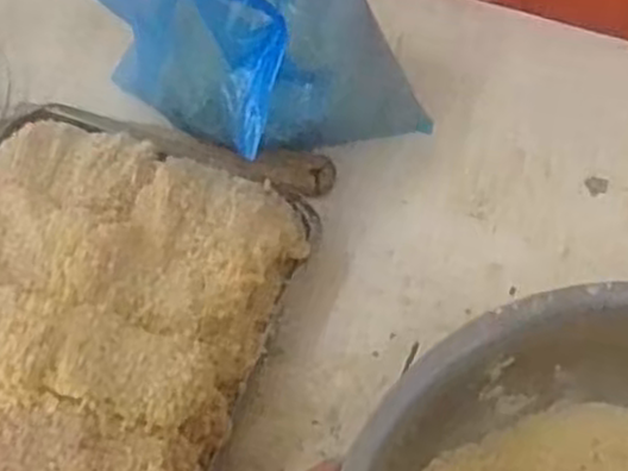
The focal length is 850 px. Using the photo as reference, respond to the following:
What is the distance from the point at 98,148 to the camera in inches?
25.58

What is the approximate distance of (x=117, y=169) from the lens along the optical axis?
0.64 m

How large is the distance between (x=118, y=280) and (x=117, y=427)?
0.11 m

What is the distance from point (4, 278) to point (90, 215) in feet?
0.25

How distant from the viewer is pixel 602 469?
59.5 cm

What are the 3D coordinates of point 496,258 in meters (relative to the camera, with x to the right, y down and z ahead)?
(0.148, 0.017, 0.690)

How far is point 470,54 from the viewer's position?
776 mm

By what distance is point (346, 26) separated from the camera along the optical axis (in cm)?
64.1

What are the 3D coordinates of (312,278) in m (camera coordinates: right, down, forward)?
(0.000, 0.033, 0.681)

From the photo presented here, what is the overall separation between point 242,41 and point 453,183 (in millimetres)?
227

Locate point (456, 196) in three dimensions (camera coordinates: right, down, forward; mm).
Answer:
(121, -34, 718)

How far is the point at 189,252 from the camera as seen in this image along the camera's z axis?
2.038 ft

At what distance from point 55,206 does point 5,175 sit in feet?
0.17

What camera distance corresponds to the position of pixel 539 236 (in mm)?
698

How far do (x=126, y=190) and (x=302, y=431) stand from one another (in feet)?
0.73

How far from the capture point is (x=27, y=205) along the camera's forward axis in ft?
2.10

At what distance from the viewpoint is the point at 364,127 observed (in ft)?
2.28
